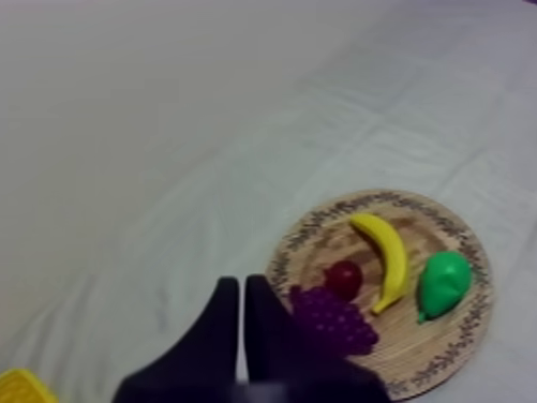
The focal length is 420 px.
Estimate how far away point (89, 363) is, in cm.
59.1
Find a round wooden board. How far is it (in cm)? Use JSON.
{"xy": [421, 352], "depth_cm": 46.6}
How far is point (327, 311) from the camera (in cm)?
49.6
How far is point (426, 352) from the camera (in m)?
0.462
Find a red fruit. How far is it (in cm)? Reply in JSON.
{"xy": [344, 274], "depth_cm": 52.7}
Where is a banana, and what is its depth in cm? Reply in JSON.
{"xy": [369, 223], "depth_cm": 57.8}
